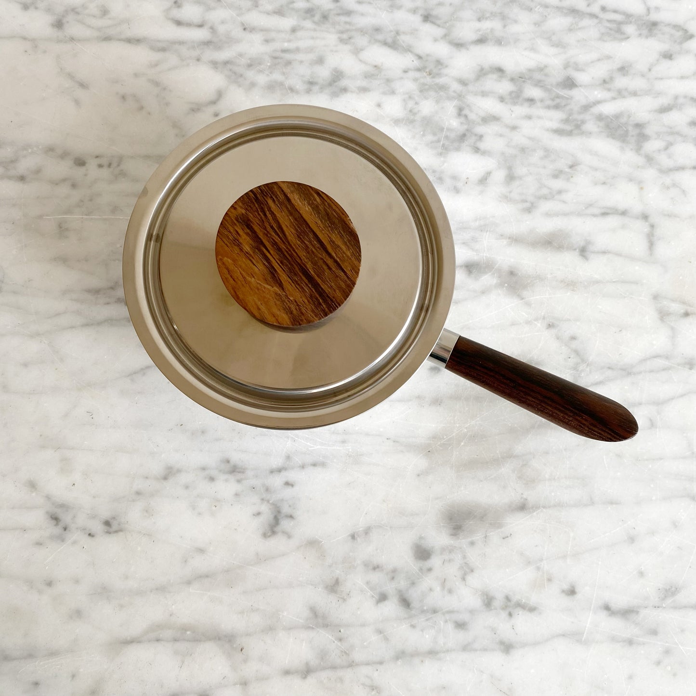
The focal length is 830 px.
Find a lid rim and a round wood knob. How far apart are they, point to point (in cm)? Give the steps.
Lid rim: pixel (301, 405), depth: about 47.8 cm
Round wood knob: pixel (287, 253), depth: about 46.8 cm
Offset in the image plane: about 8.7 cm
Depth offset = 47.8 - 46.8 = 1.0 cm
Distance = sqrt(offset in the image plane^2 + depth offset^2) = sqrt(8.7^2 + 1.0^2) = 8.8 cm
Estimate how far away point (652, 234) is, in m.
0.549
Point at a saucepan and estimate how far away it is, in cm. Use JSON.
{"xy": [294, 243], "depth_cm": 46.7}
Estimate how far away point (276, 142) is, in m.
0.476
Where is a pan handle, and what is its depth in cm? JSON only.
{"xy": [536, 389], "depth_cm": 46.5}
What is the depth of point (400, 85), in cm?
53.9
